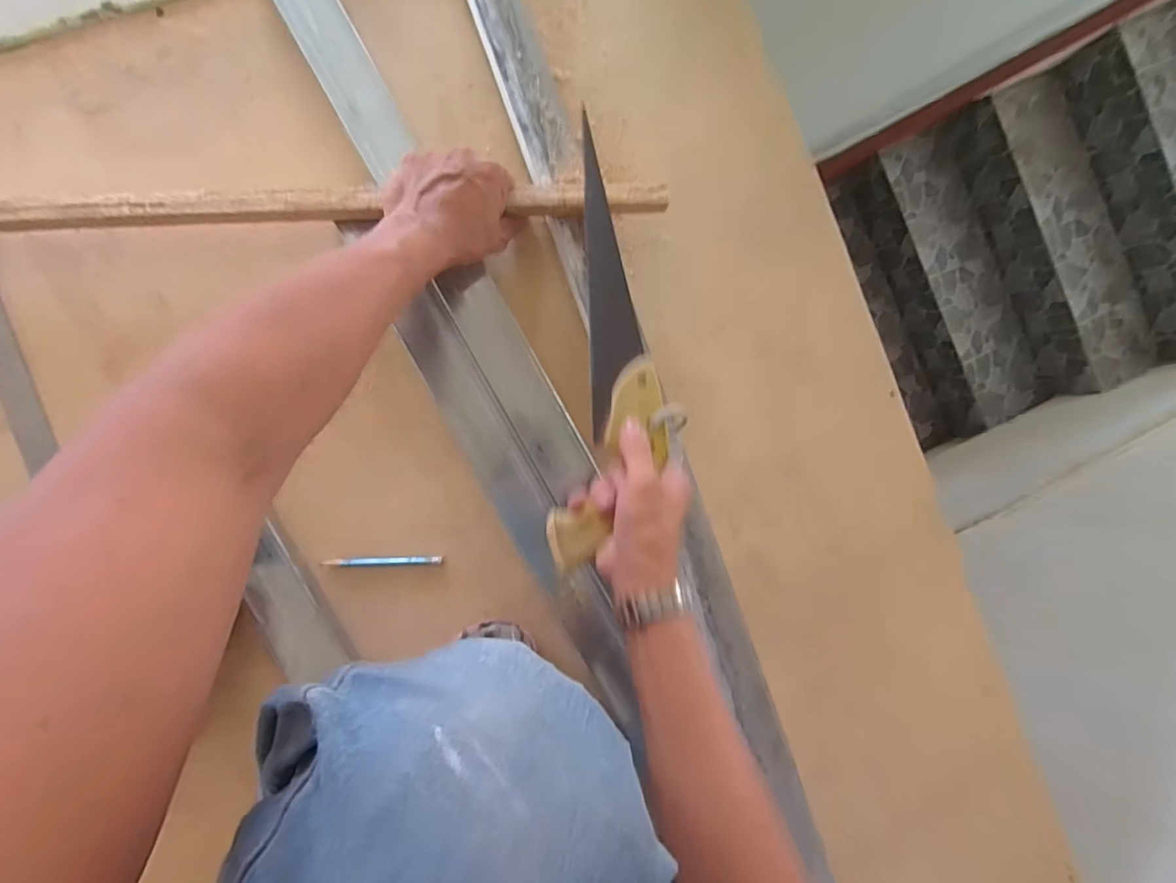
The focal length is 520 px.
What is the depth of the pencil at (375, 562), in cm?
48.4
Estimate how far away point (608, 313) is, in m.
0.44
